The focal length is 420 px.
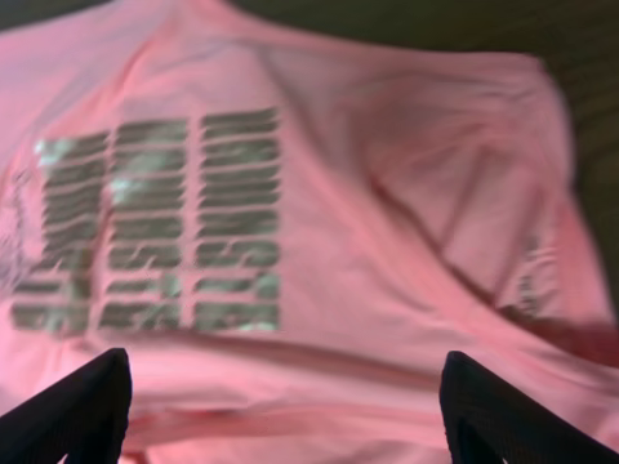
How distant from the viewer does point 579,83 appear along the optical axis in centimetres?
27.5

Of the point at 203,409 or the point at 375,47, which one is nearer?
the point at 203,409

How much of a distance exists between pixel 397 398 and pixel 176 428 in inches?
5.96

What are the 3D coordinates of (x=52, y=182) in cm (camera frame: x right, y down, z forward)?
(-21.4, -4.1, 33.4)

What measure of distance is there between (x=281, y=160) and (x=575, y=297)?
0.672 ft

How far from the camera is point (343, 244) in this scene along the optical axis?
28.5 centimetres

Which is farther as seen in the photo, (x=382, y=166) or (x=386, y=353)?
(x=382, y=166)

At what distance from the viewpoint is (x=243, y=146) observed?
311 mm

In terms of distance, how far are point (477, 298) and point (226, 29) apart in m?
0.27

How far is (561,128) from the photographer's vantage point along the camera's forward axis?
272 millimetres

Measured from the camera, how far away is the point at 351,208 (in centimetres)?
28.8

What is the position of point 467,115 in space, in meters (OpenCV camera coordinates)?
(0.105, -0.078, 0.286)

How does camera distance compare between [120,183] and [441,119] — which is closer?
[441,119]

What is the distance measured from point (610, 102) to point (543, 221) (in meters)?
0.09

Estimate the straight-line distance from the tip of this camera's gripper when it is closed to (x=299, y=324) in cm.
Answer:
18.8

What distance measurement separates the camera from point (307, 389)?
0.27m

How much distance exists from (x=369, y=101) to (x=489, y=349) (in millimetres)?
182

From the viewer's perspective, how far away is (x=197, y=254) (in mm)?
301

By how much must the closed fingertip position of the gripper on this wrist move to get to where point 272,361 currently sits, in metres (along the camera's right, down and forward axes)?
(-0.019, 0.052, 0.185)

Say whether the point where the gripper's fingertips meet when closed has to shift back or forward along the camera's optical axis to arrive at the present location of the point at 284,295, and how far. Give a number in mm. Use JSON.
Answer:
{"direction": "forward", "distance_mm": 191}

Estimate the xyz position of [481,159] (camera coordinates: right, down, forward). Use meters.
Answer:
(0.112, -0.048, 0.279)

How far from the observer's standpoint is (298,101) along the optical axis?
30.9 centimetres

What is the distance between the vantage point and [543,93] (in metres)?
0.28

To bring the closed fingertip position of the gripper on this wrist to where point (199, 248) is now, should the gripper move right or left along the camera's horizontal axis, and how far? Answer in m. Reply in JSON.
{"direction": "left", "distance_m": 0.075}

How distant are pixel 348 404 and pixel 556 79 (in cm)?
24.8
